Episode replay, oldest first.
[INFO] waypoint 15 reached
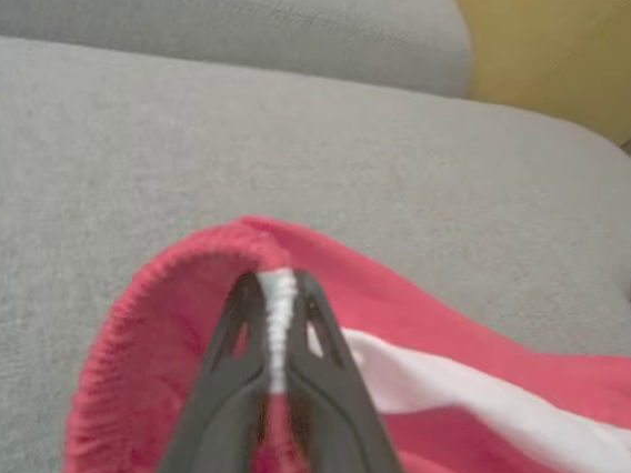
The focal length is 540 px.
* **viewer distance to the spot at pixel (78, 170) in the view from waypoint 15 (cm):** 19
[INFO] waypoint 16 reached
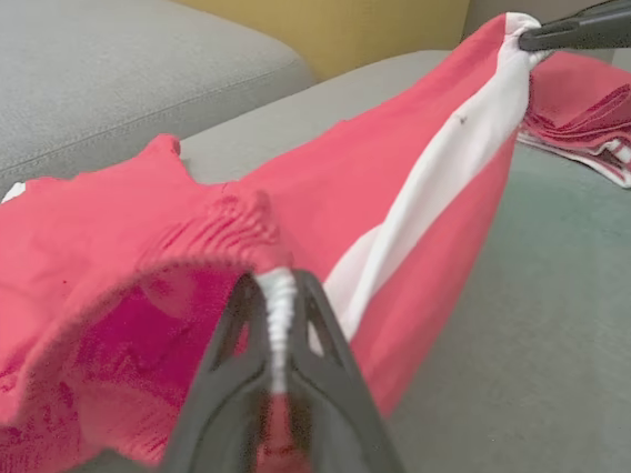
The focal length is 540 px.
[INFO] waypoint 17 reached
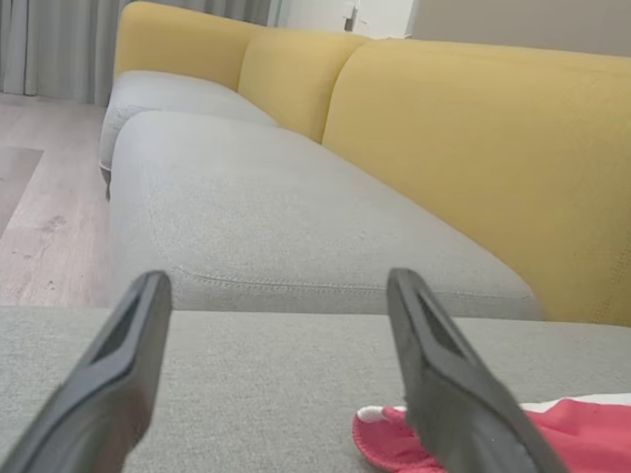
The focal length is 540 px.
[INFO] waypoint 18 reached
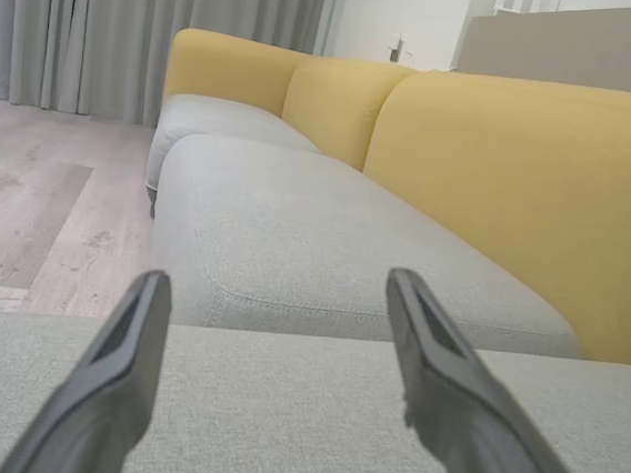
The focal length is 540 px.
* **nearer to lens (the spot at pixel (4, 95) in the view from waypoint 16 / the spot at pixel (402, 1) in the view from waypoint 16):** spot at pixel (4, 95) in the view from waypoint 16
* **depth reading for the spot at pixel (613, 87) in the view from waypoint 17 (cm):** 80
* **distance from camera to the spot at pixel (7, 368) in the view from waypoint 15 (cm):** 13
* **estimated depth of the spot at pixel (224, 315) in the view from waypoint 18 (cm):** 60
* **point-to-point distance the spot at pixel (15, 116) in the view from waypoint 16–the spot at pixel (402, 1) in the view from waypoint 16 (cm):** 53
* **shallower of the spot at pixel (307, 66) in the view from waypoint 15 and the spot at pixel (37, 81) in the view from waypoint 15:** spot at pixel (37, 81) in the view from waypoint 15
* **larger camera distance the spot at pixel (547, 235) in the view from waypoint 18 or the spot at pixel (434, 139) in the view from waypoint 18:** spot at pixel (434, 139) in the view from waypoint 18
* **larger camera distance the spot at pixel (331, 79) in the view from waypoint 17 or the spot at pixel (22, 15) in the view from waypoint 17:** spot at pixel (22, 15) in the view from waypoint 17
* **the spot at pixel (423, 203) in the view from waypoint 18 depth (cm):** 135
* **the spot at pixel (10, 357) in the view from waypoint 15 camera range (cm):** 13
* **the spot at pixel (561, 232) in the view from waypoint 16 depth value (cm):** 33
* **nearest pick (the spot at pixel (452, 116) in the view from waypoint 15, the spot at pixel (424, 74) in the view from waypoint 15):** spot at pixel (452, 116) in the view from waypoint 15
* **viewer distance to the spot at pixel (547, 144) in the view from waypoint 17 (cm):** 87
